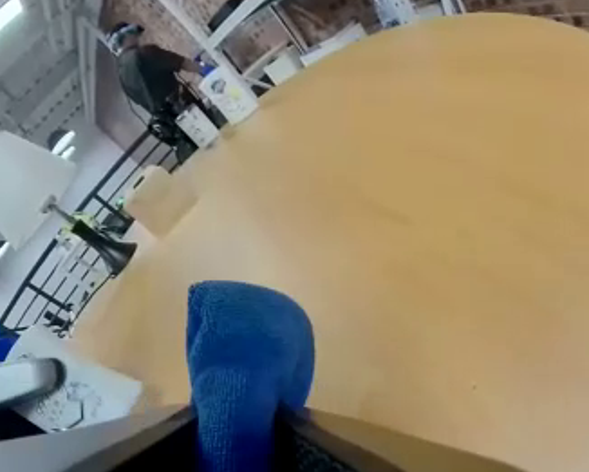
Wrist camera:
### Camera distance of the cloth located at 248,340? (Unit: mm)
92

### Camera distance of the point at 458,261? (Unit: mm)
139

### Camera distance of the point at 456,111? (Unit: mm)
221

### Camera distance of the point at 421,111? (Unit: mm)
250

